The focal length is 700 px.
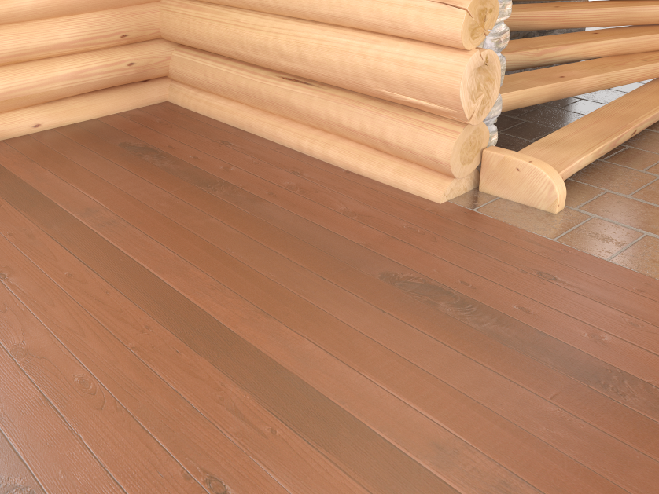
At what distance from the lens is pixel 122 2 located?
18.2 feet

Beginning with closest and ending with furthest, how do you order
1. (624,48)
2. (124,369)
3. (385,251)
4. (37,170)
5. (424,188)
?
(124,369), (385,251), (424,188), (37,170), (624,48)

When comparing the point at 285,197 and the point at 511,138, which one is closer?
the point at 285,197

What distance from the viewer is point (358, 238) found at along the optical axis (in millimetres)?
3767

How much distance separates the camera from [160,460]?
2.35m

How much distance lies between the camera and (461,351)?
2878mm

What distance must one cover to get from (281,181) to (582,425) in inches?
99.8

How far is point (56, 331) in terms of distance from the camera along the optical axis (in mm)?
3019

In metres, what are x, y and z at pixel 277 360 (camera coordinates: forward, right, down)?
(2.83, -0.21, 0.46)

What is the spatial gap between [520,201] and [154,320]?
2250mm

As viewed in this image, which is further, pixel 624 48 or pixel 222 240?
pixel 624 48

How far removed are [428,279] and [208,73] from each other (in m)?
3.09

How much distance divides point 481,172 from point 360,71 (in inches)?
37.8

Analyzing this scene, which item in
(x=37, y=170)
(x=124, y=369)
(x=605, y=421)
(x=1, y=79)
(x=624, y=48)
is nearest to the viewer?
(x=605, y=421)

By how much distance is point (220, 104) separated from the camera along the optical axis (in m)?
5.59

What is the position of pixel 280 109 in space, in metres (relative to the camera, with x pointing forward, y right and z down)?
(5.07, -0.36, -1.00)

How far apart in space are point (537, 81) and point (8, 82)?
3.83 m

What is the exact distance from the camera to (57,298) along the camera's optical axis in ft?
10.7

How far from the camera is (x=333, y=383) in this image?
8.86 ft

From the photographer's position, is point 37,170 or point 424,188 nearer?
point 424,188

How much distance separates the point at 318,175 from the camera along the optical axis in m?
4.55

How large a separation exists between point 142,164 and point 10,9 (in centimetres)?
154

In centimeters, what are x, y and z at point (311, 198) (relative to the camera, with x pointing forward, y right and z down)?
(423, -11, -30)
